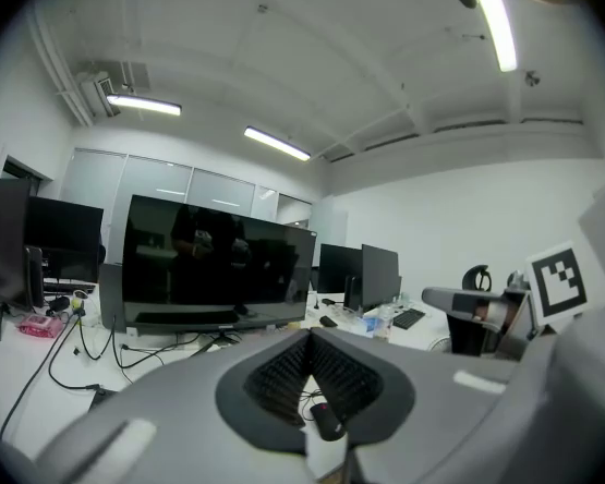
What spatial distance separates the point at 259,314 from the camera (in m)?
0.519

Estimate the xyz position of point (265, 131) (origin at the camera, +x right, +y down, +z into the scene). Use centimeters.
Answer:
(-73.6, -222.0, 291.1)

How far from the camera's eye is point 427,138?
6.823 ft

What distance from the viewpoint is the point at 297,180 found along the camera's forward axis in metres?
3.547

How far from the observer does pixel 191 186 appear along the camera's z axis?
7.783 ft

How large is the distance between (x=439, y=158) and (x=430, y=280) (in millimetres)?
1891

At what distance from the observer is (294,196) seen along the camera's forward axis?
3.529 meters

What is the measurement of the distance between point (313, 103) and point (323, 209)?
6.613 feet

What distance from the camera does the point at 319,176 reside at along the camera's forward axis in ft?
12.841

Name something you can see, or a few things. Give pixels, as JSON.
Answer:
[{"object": "mouse", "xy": [328, 421]}]

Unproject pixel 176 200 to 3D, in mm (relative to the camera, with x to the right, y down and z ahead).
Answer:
(-2039, -700, 2241)

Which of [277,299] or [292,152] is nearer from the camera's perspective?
[277,299]

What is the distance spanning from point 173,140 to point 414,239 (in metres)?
4.194

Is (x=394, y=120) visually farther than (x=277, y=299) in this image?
Yes

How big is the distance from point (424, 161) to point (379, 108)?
3.723ft

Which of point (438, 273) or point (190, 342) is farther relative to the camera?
point (438, 273)

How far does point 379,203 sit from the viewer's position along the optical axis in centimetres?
276.1

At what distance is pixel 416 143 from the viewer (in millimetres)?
2277
